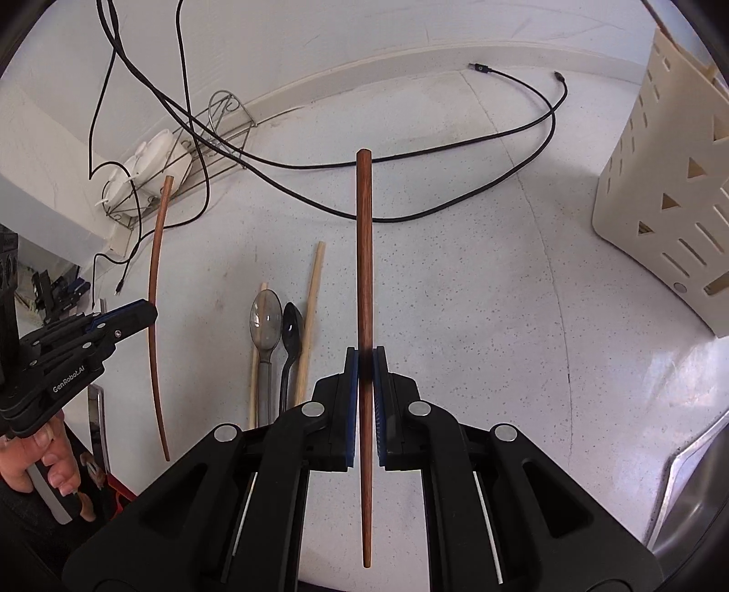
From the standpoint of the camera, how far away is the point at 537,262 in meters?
0.18

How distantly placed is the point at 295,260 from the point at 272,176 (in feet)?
0.40

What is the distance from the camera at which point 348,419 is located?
7.9 centimetres

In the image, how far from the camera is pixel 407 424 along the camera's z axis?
7.5cm

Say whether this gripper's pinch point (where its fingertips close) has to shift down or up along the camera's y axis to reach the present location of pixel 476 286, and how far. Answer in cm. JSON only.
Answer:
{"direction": "up", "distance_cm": 3.7}

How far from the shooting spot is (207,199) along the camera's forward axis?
0.966 feet

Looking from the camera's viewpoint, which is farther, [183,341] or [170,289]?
[170,289]

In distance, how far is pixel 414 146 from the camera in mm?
244

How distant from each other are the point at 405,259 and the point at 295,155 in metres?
0.19

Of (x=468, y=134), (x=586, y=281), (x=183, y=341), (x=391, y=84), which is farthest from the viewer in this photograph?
(x=391, y=84)

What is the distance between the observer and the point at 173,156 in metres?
0.30

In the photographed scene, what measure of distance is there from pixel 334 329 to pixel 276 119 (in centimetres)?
31.6

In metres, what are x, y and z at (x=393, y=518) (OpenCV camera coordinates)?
(0.023, 0.170, 0.153)

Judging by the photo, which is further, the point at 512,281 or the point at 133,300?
the point at 133,300

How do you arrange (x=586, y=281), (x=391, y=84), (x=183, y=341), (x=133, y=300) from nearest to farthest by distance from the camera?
(x=586, y=281), (x=183, y=341), (x=391, y=84), (x=133, y=300)

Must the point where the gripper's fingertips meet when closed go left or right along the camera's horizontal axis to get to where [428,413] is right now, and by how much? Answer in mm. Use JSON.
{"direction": "right", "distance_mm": 19}

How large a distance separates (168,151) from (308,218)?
25.8cm

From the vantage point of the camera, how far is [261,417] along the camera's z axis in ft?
0.66

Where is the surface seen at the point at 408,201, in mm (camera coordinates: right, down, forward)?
(38, -72, 227)

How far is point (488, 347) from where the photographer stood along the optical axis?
0.17 meters

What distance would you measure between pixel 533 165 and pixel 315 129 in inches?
9.69

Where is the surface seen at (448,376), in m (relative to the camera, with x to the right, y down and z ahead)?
(0.058, 0.061, 0.177)

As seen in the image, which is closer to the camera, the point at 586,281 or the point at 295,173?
the point at 586,281

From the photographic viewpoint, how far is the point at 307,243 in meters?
0.24

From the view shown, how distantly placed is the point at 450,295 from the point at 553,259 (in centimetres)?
8.8

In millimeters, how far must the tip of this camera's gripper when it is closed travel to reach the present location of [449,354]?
79

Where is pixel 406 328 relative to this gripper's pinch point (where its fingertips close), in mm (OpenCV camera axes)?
(30, -8, 67)
